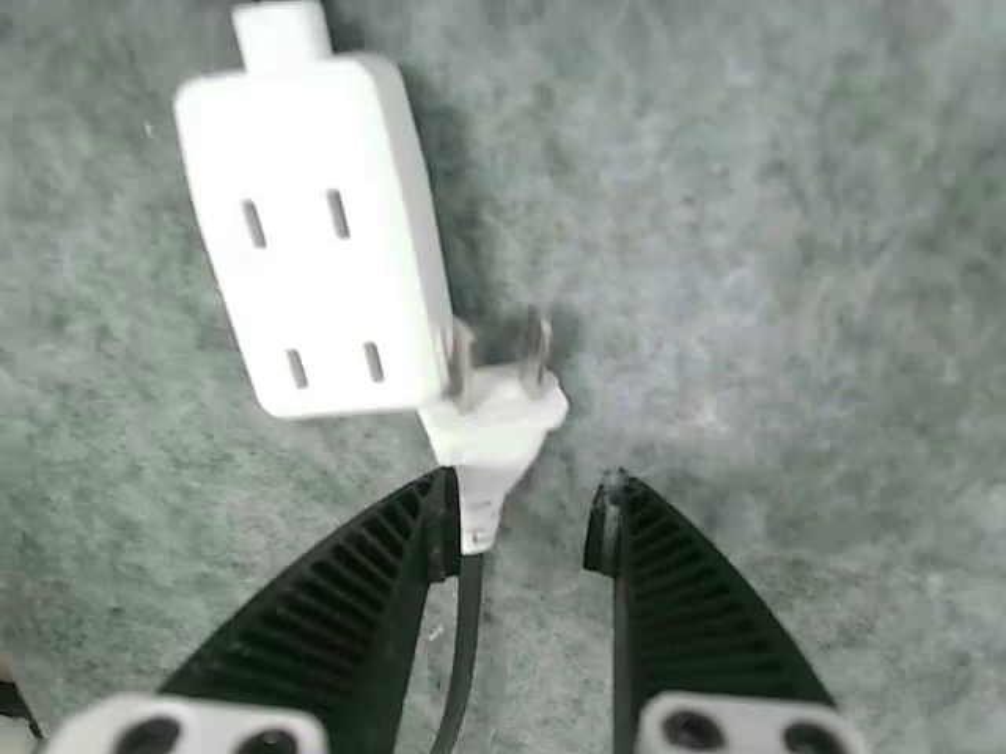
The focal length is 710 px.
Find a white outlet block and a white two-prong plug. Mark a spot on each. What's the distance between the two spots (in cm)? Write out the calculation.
White outlet block: pixel (305, 234), depth ≈ 9.7 cm
White two-prong plug: pixel (499, 421), depth ≈ 12.0 cm
Gap in the image plane ≈ 3.7 cm
Depth gap = 12.0 − 9.7 = 2.3 cm
Distance = √(gap in the image plane² + depth gap²) = √(3.7² + 2.3²) = 4.4 cm
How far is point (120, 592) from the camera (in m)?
0.165
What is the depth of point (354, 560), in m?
0.102
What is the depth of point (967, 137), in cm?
10.2
